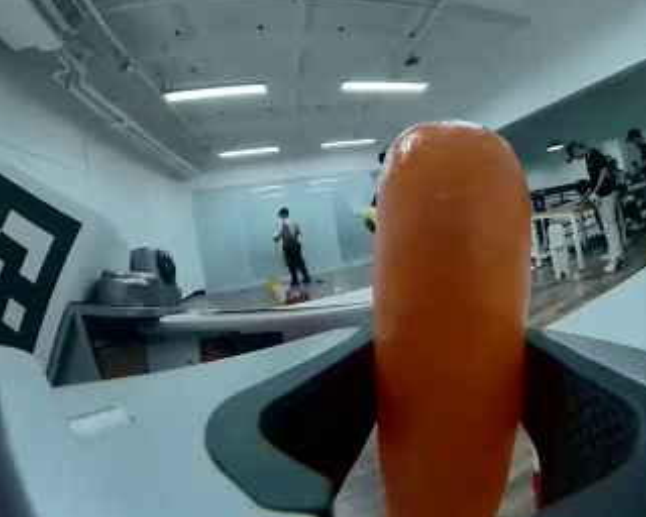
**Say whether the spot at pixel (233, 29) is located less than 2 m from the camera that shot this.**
no

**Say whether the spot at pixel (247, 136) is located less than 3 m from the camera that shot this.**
no

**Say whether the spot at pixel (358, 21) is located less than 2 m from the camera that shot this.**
no

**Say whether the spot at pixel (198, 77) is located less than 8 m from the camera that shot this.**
yes

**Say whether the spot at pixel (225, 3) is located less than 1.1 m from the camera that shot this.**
no

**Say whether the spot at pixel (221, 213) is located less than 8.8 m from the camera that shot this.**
yes

